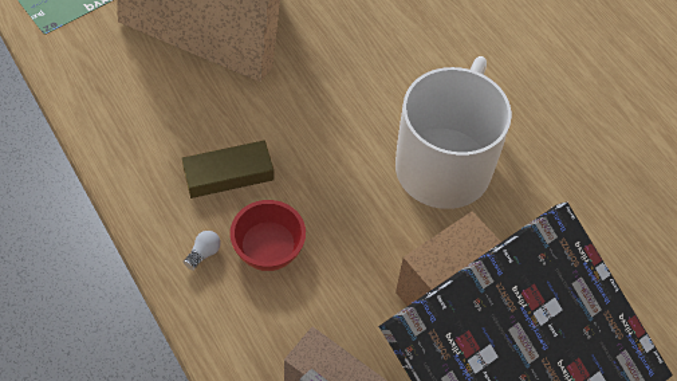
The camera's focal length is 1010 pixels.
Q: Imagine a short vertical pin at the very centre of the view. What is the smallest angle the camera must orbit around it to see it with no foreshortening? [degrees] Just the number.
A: 58
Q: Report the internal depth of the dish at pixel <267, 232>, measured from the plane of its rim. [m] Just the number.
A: 0.020
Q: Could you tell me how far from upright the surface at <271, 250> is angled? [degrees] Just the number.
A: 90
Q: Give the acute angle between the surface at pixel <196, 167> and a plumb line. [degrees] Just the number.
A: 90
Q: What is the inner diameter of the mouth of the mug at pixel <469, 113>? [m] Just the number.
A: 0.081
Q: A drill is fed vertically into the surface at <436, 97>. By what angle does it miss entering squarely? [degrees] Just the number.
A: 90
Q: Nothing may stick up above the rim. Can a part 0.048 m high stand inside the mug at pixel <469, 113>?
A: Yes.
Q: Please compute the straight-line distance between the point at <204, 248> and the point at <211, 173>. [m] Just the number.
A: 0.071
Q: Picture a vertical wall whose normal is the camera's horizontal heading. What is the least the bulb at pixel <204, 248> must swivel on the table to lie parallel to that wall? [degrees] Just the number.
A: 56
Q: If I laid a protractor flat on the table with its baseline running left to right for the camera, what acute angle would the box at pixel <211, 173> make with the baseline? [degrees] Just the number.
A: 16
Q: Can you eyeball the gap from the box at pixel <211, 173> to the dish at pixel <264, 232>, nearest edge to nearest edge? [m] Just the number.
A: 0.030
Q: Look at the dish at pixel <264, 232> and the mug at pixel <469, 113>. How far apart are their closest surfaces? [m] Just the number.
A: 0.096
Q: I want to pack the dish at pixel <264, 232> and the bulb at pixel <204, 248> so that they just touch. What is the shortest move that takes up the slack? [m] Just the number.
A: 0.010
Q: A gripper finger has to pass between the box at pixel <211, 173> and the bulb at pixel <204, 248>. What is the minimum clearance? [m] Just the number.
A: 0.040
